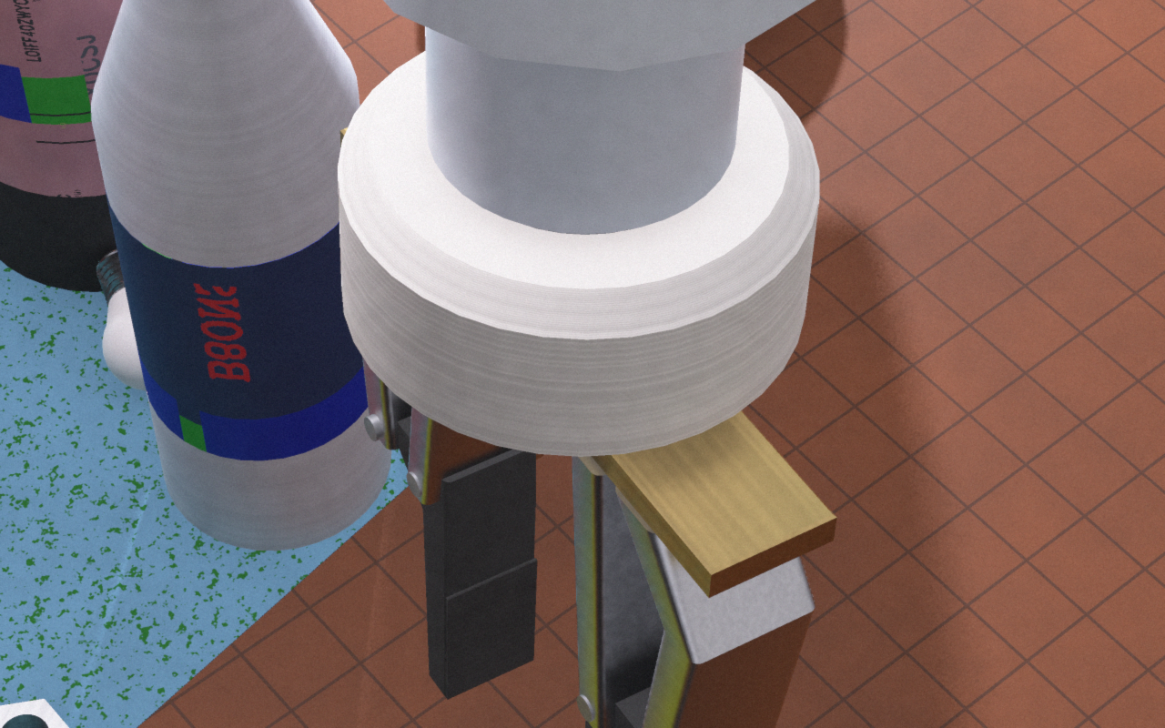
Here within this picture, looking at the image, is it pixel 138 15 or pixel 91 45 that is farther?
pixel 91 45

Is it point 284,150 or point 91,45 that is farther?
point 91,45

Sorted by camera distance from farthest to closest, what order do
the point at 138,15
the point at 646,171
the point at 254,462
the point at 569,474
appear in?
the point at 569,474 → the point at 254,462 → the point at 138,15 → the point at 646,171

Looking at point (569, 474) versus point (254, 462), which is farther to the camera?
point (569, 474)

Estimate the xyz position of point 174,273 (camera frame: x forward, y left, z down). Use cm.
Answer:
(65.9, 9.2, -2.1)

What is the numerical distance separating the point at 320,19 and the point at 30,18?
0.102 metres

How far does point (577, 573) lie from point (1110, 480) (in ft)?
1.129

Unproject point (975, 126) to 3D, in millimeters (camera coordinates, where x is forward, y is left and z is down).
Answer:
(833, -112, -68)

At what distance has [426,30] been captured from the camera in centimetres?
39.8

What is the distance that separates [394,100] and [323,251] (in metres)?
0.244

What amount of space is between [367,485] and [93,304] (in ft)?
0.340

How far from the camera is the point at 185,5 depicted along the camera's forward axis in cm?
60.7

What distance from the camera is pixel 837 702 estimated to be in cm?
71.8

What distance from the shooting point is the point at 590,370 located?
1.310ft

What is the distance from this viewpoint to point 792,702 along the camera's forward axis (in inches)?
28.27

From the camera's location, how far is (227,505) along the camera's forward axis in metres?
0.731

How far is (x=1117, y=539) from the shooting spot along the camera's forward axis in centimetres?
74.7

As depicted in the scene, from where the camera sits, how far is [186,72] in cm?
61.8

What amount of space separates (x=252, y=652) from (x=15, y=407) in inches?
4.02

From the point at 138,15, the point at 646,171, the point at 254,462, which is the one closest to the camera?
the point at 646,171

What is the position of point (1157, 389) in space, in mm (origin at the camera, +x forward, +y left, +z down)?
(776, -153, 7)

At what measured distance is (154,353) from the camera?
0.694 meters

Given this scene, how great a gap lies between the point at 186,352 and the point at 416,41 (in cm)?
19.9
